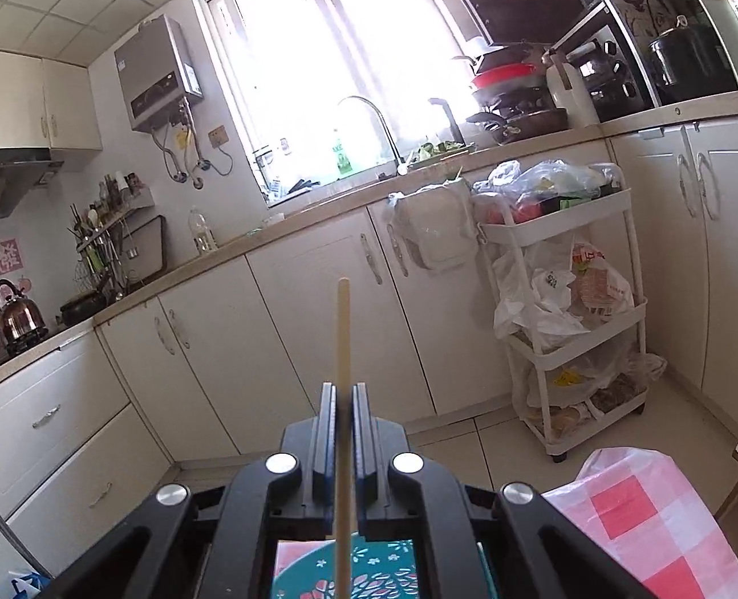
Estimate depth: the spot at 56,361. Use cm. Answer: Approx. 82.9 cm
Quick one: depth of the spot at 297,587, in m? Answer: Approx. 0.145 m
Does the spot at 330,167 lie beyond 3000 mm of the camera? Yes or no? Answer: No
